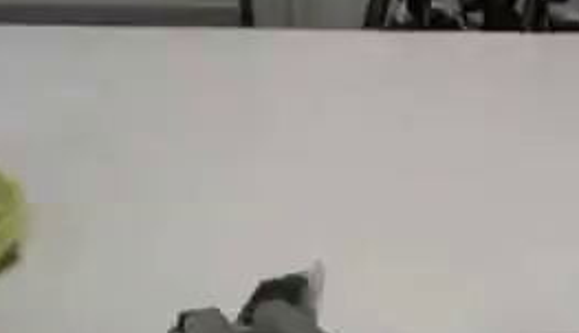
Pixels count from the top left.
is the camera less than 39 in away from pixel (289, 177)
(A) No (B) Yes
B
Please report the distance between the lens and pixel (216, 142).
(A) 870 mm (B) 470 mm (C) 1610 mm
B
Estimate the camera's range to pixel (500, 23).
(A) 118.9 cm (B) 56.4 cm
A
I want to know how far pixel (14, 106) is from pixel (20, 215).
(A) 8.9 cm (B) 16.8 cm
B
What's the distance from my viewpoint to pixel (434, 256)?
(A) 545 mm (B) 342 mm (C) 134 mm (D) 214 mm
B
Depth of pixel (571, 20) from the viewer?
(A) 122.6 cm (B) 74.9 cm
A
